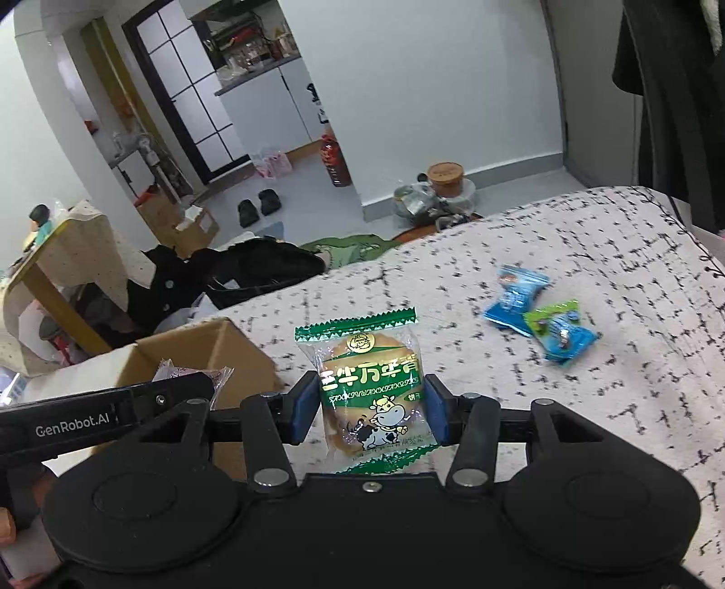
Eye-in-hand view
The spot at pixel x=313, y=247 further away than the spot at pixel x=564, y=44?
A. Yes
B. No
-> A. Yes
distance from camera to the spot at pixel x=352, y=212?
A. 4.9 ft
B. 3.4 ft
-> A. 4.9 ft
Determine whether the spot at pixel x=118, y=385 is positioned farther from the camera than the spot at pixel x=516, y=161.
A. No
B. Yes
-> A. No
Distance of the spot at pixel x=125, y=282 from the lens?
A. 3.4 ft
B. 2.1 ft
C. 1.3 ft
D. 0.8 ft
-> A. 3.4 ft
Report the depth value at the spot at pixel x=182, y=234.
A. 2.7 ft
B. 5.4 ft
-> B. 5.4 ft
